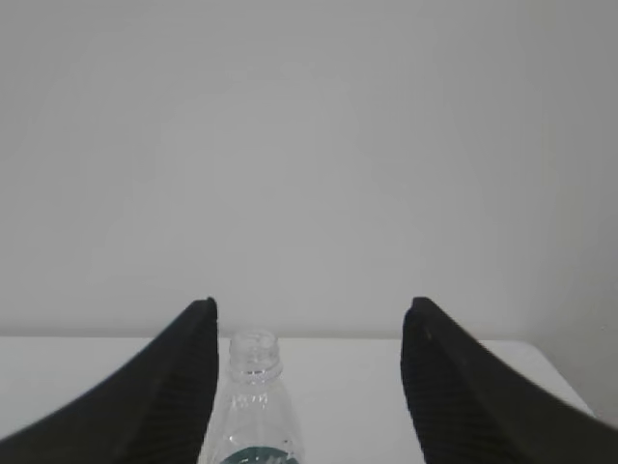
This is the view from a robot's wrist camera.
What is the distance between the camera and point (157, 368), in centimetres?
Maybe 8.4cm.

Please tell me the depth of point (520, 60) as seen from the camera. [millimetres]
I'd estimate 519mm.

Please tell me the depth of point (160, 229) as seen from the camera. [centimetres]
Close to 58.9cm.

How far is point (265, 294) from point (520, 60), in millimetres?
About 409mm, straight-line.

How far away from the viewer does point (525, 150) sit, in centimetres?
Roughly 55.4cm.

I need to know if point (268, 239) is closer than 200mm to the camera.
no

